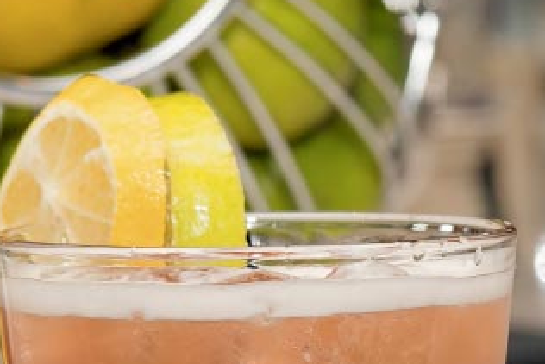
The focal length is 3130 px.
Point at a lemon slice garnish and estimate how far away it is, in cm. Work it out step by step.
Pixel: (88, 169)
Opposite edges: (23, 235), (152, 107)
Size in pixels = √((152 - 23)² + (235 - 107)²) = 182 px
Real size ≈ 3.2 cm
Distance = focal length · real size / size in pixels = 3130 · 3.2 / 182 = 55.0 cm
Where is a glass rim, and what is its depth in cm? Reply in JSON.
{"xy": [328, 247], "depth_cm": 51.6}
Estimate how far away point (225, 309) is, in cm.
51.8
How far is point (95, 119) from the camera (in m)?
0.546
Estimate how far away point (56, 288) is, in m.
0.531
